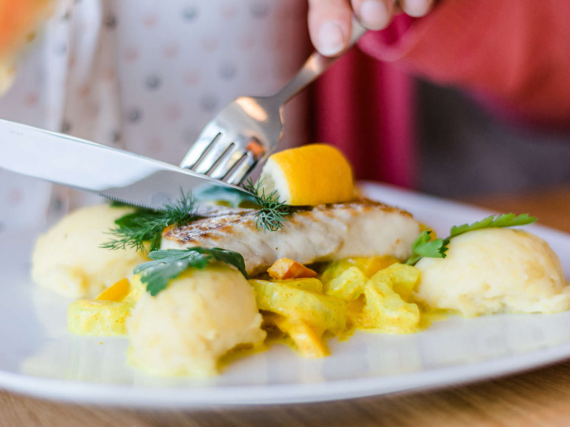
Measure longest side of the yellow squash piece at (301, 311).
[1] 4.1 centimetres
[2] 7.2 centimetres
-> [1]
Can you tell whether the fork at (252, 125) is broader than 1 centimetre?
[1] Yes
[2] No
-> [1]
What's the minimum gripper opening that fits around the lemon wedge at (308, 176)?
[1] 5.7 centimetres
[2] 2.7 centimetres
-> [2]
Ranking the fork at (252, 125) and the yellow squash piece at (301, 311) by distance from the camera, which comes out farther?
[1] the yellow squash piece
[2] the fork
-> [2]
